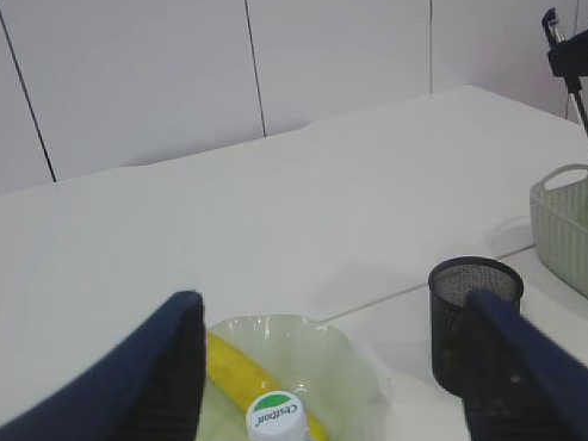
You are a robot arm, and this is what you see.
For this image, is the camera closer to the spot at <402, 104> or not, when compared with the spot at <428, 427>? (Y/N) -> N
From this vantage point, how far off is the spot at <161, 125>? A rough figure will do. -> 1088 mm
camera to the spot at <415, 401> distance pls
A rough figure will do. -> 553 mm
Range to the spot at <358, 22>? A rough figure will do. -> 1126 mm
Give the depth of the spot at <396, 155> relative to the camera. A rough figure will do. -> 1005 mm
